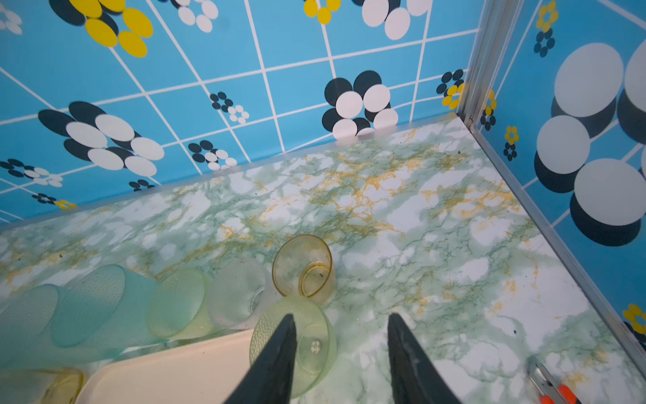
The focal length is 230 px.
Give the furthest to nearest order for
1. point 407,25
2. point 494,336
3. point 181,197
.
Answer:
1. point 181,197
2. point 407,25
3. point 494,336

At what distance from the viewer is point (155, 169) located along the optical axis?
0.508 metres

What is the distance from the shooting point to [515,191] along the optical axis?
39.6 cm

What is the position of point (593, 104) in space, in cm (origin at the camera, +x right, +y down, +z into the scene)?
(30.5, -10.4, 27.1)

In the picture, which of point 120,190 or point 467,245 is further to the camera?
point 120,190

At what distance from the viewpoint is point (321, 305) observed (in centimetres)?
31.2

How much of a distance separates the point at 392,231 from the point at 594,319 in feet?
0.793

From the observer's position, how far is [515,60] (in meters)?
0.368

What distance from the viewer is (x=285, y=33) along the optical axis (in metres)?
0.358

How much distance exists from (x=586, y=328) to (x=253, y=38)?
0.565 m

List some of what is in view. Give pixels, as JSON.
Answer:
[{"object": "pale yellow-green glass", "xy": [315, 346]}, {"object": "amber glass", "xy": [302, 266]}]

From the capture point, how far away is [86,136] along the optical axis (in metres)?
0.430

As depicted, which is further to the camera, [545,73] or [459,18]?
[459,18]

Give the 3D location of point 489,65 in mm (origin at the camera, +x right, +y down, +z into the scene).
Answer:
(268, -221, 407)

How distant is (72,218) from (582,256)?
37.11 inches

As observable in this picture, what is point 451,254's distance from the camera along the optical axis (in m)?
0.320

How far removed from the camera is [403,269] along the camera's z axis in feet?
1.047

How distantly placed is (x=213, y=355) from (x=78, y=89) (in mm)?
453
